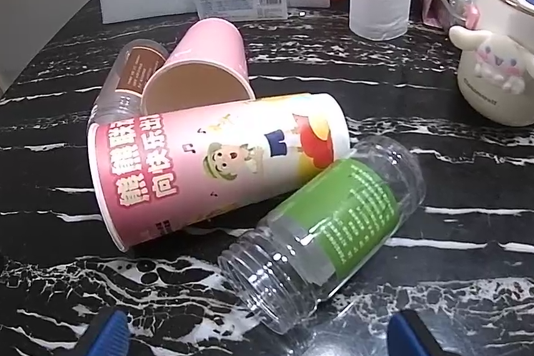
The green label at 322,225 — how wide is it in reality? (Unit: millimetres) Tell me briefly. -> In reality, the green label at 322,225 is 53 mm wide.
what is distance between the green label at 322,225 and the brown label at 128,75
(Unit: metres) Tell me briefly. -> Going straight from the green label at 322,225 to the brown label at 128,75 covers 0.223 m.
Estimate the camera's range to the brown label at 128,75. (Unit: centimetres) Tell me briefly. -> The estimated depth of the brown label at 128,75 from the camera is 31.0 cm.
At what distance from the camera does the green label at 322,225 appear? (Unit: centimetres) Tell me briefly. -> From the viewpoint of this photo, the green label at 322,225 is 19.6 cm away.
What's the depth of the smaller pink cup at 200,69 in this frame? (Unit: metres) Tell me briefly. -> The camera sees the smaller pink cup at 200,69 at a depth of 0.266 m.
